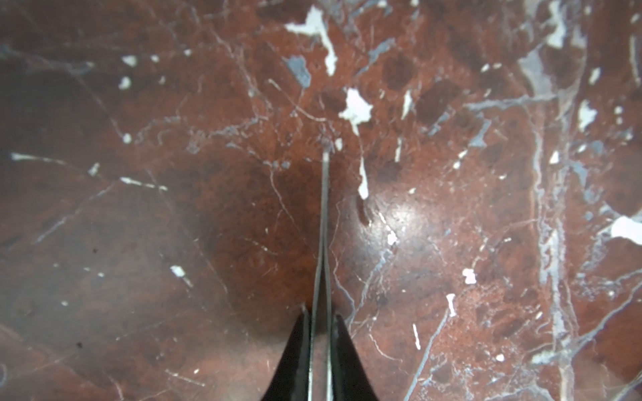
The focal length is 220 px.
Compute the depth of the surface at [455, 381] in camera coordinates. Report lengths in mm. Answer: 117mm
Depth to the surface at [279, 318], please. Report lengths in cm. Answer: 9.4cm
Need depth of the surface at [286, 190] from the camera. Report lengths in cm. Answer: 7.8cm
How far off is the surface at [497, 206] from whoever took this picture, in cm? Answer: 8.7cm
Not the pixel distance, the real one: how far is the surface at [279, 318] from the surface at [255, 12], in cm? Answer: 10.0cm
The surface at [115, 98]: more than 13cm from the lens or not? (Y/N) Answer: N
